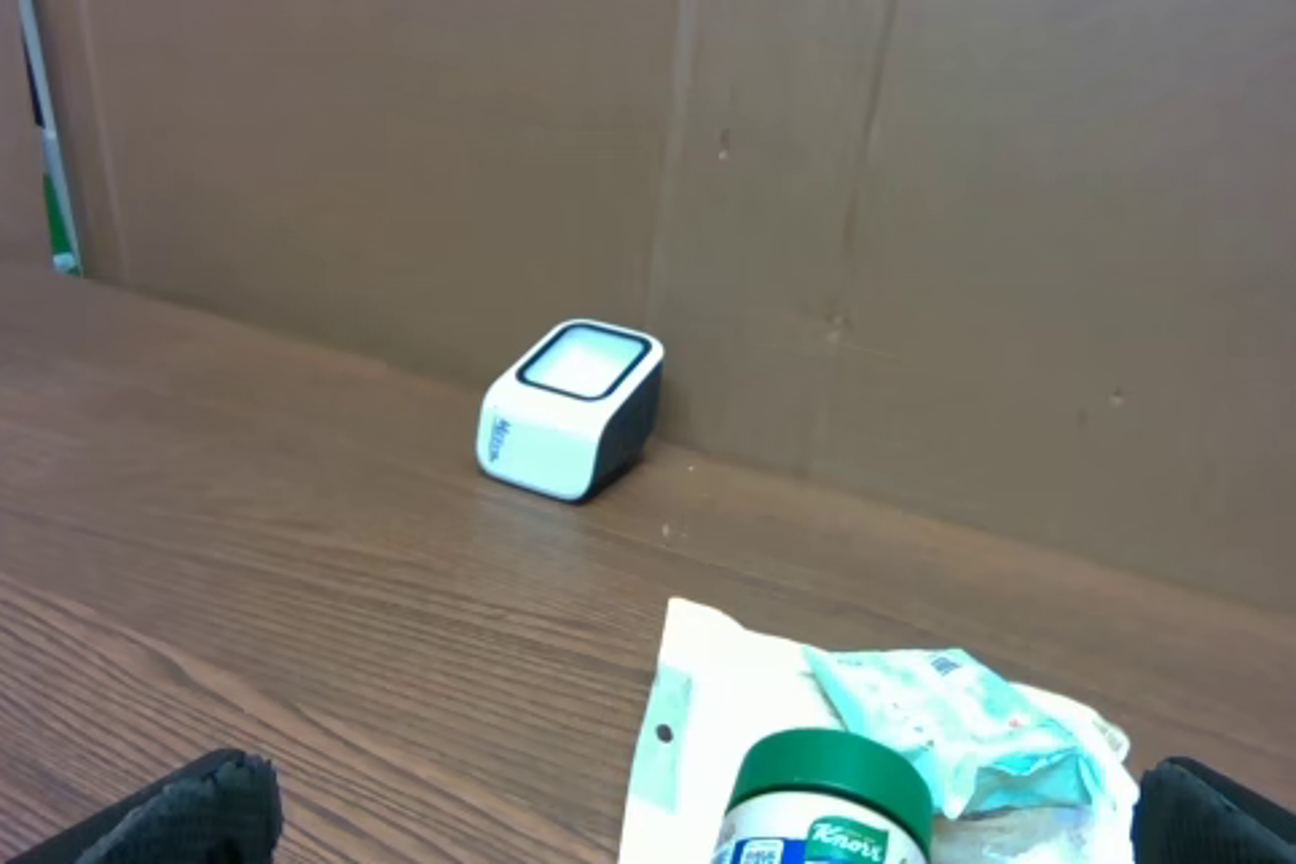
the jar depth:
24.3 centimetres
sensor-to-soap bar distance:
not in this picture
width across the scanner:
11.4 centimetres
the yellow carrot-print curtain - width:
no yellow carrot-print curtain visible
